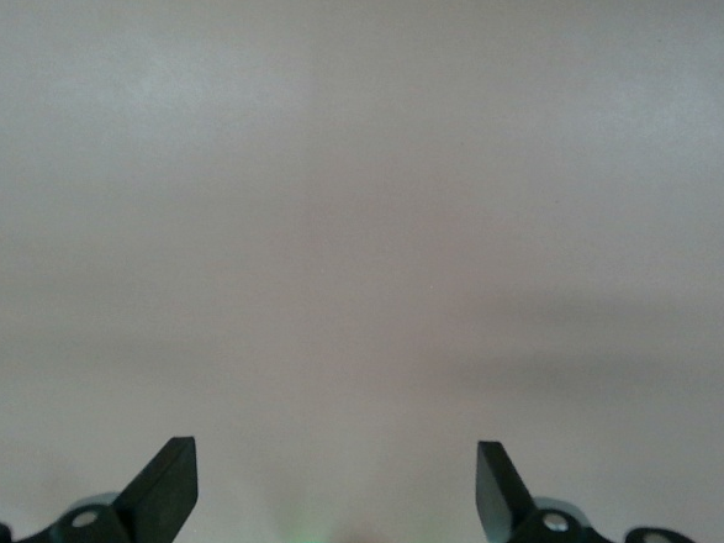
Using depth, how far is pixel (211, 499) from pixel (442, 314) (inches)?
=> 16.1 in.
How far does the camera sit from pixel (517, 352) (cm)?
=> 58.9 cm.
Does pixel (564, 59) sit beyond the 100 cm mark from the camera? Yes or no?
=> No.
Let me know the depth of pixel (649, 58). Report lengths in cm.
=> 51.3 cm.
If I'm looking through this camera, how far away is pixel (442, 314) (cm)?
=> 58.4 cm.
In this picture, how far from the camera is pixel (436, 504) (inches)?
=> 25.2 in.
